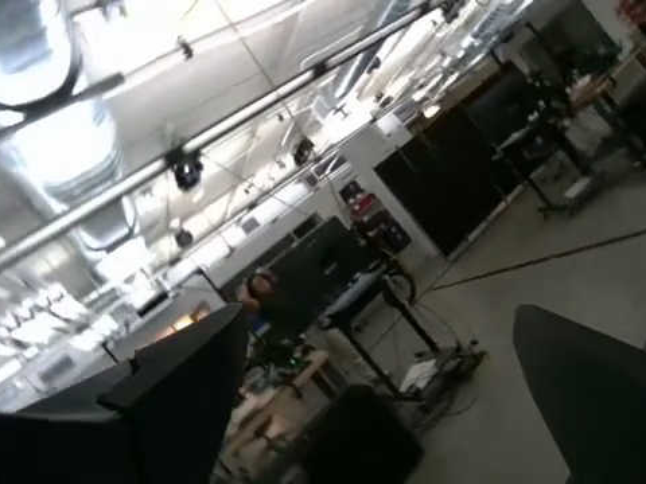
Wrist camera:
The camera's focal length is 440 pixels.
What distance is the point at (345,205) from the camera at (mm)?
5163 millimetres
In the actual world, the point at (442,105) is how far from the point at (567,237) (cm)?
214.0 centimetres
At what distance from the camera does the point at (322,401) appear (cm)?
303.1 centimetres
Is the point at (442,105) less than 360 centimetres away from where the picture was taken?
no
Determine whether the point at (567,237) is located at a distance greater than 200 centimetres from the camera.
yes
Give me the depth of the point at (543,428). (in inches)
82.6 inches
